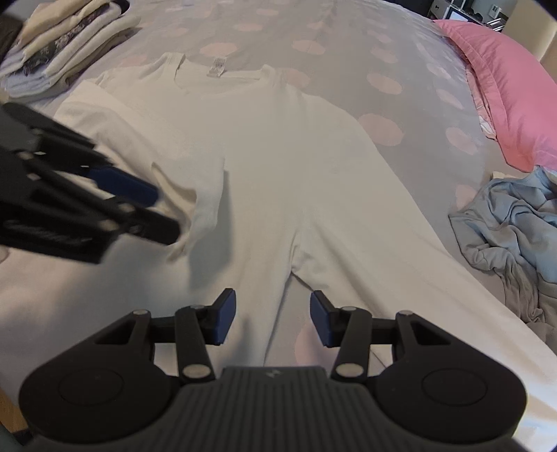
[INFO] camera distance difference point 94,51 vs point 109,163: 22cm.
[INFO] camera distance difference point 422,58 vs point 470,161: 15cm.
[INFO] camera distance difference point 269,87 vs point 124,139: 7cm.
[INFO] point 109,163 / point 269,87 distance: 29cm.
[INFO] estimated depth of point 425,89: 41cm.
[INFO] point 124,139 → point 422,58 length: 71cm.
